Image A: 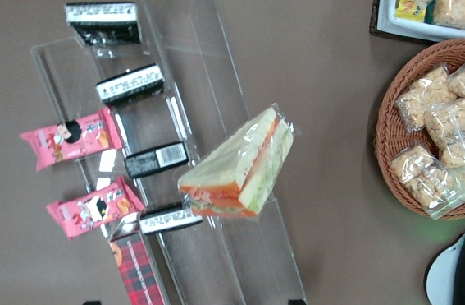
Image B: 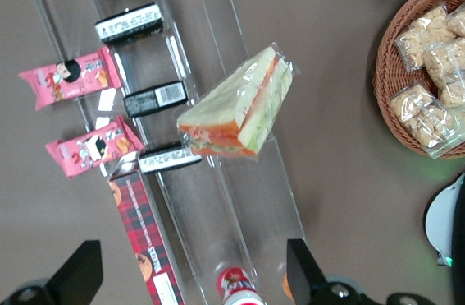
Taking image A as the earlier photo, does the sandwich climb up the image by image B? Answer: yes
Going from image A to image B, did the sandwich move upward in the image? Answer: yes
